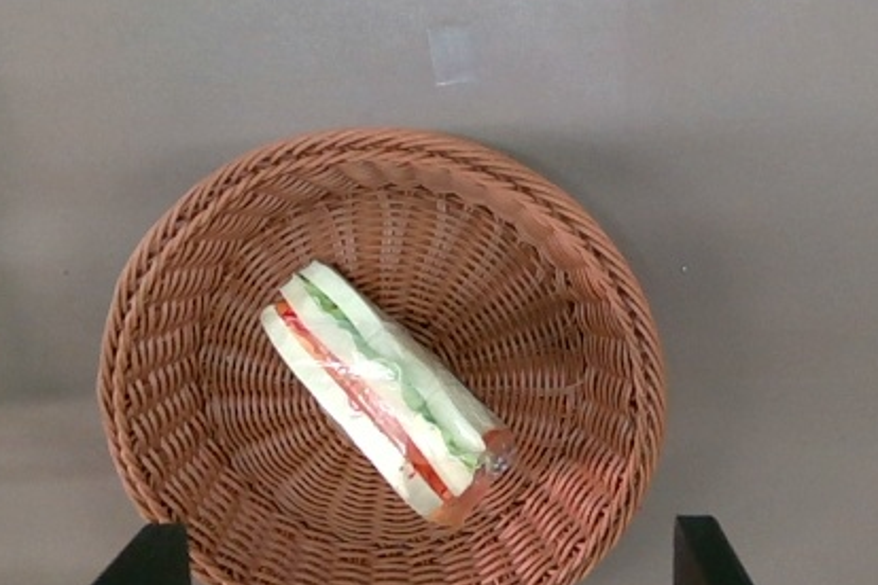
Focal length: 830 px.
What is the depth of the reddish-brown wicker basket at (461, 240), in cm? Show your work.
Actual size ≈ 29.5 cm
Edges: (100, 387), (662, 387)
Size in pixels = 662 - 100 = 562 px
Depth = focal length · actual size / size in pixels = 830 · 29.5 / 562 = 43.6 cm
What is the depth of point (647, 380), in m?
0.428
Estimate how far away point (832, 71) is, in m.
0.449
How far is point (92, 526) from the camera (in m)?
0.512
